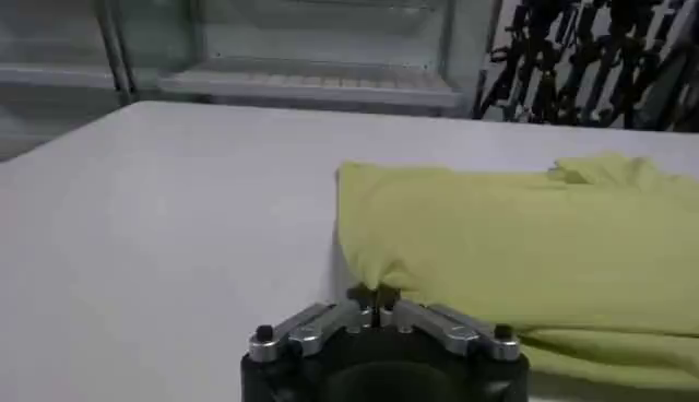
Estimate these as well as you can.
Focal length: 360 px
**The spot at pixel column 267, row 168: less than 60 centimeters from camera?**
Yes

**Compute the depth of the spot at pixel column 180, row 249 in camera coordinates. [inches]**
11.6 inches

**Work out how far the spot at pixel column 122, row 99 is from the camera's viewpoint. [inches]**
38.7 inches

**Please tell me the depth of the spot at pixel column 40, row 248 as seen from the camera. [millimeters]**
285 millimeters

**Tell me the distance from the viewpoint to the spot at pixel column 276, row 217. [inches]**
13.5 inches

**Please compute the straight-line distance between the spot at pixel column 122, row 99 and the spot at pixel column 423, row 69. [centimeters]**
99.4 centimeters

